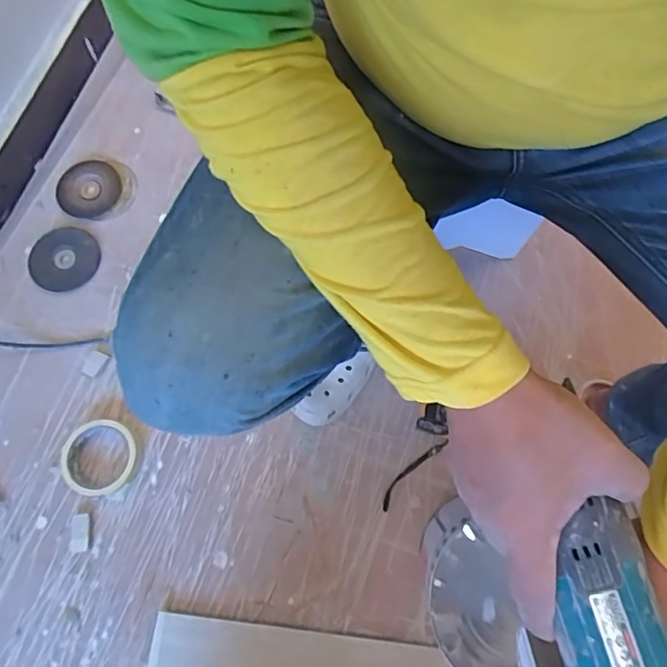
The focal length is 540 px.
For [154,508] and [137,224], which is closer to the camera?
[154,508]

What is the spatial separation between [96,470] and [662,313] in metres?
0.720

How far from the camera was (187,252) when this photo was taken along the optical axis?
1.072ft

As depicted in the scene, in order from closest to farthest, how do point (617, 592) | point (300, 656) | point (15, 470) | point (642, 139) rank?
point (617, 592) < point (642, 139) < point (300, 656) < point (15, 470)

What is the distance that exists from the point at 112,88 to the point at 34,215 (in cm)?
24.1

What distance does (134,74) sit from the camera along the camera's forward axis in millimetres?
901

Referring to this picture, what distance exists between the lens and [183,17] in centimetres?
24.9

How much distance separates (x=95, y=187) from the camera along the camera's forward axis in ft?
2.809

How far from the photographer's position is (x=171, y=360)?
0.309 m

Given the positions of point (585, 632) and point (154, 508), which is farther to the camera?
point (154, 508)

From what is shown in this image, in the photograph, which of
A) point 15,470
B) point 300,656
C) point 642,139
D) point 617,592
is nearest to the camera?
point 617,592

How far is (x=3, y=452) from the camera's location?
0.805 m

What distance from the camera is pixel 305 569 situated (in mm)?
737

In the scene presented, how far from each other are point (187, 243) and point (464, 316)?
171mm

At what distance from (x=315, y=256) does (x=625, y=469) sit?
0.203 m

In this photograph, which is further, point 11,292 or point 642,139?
point 11,292

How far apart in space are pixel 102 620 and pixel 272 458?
0.287 m

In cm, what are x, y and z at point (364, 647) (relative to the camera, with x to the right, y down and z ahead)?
(4.5, 38.4, 69.7)

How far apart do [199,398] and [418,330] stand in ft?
0.422

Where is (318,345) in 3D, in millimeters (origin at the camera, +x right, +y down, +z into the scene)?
(-7, 5, 352)

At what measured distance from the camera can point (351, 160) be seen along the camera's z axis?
0.925 ft

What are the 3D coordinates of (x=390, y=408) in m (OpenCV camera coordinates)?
(0.085, 0.101, 0.758)

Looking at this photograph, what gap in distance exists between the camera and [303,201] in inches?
11.20
